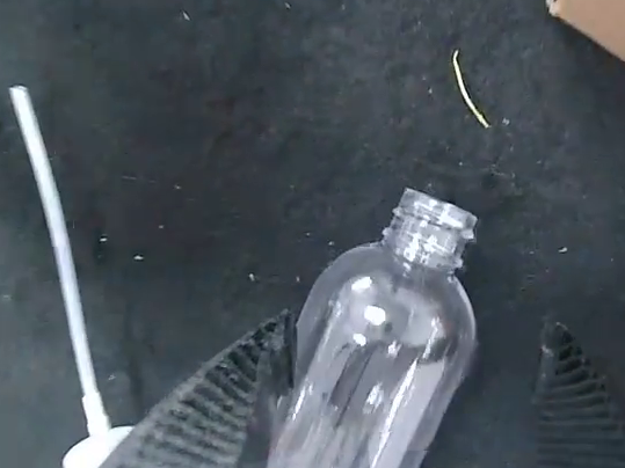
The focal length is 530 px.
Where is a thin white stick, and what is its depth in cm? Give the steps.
Location: (97, 421)
Edge pixels: (21, 86), (101, 432)
Apparent span = sqrt((101 - 21)**2 + (432 - 86)**2) = 355 px
Physical span ~ 11.0 cm
Distance = focal length * physical span / apparent span = 530 * 11.0 / 355 = 16.4 cm
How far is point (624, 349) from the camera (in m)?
0.14
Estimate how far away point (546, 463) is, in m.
0.09
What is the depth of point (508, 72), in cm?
13.2
